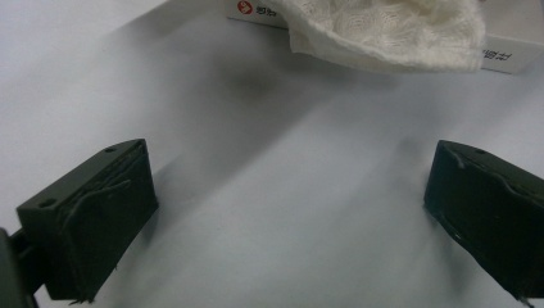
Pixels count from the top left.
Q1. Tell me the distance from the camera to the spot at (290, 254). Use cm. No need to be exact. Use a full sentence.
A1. Looking through the camera, the spot at (290, 254) is about 9cm away.

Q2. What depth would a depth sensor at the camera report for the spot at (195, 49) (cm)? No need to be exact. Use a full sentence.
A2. The spot at (195, 49) has a depth from the camera of 12cm.

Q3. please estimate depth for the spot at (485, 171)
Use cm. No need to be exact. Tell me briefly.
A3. The camera is separated from the spot at (485, 171) by 6cm.

